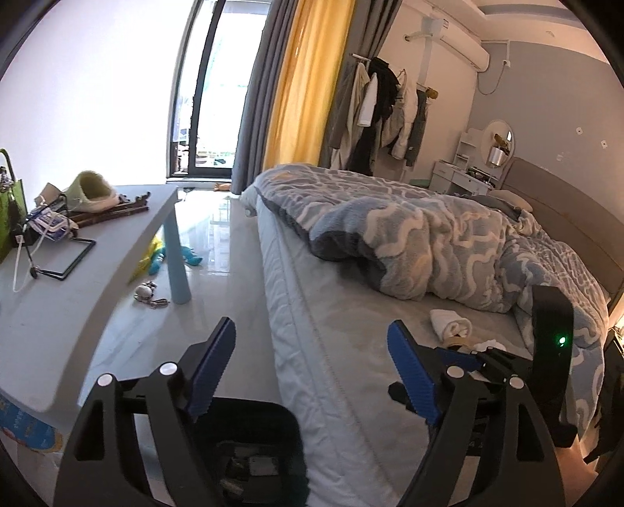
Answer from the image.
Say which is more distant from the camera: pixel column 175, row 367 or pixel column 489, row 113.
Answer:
pixel column 489, row 113
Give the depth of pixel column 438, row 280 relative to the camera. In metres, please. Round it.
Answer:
approximately 0.4 m
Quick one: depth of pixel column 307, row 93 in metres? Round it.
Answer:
approximately 1.5 m
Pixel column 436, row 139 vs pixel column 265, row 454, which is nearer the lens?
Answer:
pixel column 265, row 454
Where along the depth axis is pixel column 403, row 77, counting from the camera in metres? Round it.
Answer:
approximately 1.5 m
